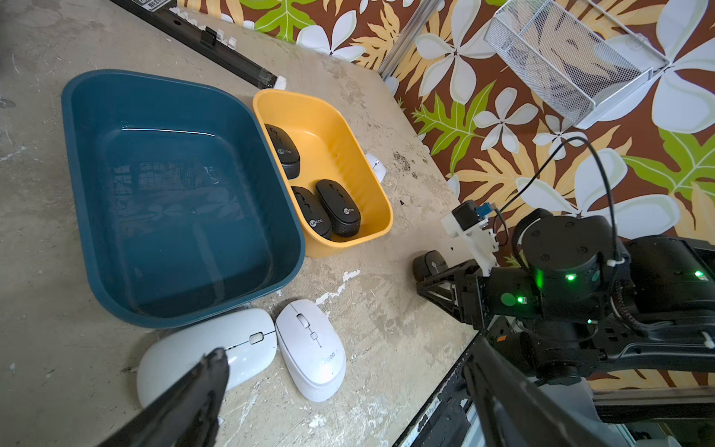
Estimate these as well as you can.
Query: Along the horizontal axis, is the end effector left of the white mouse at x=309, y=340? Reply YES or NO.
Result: NO
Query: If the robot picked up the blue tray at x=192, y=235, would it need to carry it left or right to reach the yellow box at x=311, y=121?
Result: Right
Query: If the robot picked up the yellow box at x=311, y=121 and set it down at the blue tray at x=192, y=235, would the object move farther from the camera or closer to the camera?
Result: Closer
